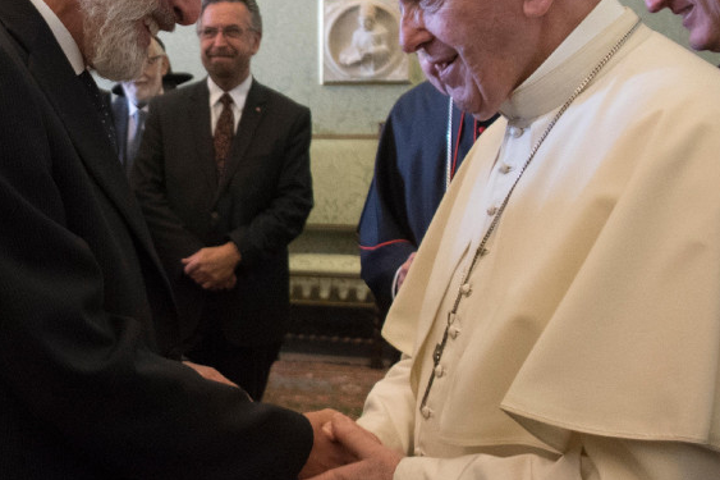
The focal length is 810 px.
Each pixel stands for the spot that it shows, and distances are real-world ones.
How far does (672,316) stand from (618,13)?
623 millimetres

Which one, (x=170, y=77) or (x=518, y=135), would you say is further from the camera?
(x=170, y=77)

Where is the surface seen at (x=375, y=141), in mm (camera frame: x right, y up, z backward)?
(119, 790, -6417)

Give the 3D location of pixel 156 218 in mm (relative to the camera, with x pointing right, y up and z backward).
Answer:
(-917, 100, -3608)

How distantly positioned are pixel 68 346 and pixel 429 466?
1.82ft

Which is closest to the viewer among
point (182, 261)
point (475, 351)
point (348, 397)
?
point (475, 351)

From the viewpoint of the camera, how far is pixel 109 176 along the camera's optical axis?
1360 mm

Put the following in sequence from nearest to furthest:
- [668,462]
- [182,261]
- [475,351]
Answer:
[668,462] < [475,351] < [182,261]

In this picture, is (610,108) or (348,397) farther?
(348,397)

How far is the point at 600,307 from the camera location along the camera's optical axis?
41.3 inches

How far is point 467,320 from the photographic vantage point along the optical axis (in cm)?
135

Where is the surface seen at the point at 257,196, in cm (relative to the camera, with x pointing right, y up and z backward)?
(-48, 21, -375)

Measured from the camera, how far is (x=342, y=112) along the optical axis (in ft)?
21.7

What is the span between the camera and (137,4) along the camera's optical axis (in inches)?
57.6

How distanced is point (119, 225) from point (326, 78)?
535 cm

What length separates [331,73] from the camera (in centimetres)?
655

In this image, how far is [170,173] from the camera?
12.2 feet

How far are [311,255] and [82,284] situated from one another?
5133mm

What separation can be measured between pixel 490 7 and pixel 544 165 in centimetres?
28

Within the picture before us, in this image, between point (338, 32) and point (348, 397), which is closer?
point (348, 397)

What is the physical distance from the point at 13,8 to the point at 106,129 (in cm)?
26

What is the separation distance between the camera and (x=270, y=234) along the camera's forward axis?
142 inches

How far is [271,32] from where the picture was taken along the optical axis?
661 centimetres
